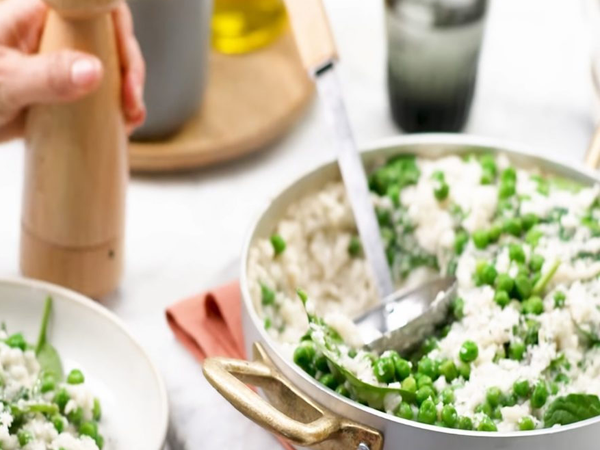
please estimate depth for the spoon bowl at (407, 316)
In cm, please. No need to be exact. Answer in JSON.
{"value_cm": 98}
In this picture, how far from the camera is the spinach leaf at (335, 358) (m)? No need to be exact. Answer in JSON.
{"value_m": 0.90}
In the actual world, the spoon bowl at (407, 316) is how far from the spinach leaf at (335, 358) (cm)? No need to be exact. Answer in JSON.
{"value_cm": 10}
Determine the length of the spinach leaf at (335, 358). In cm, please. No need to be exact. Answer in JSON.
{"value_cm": 8}
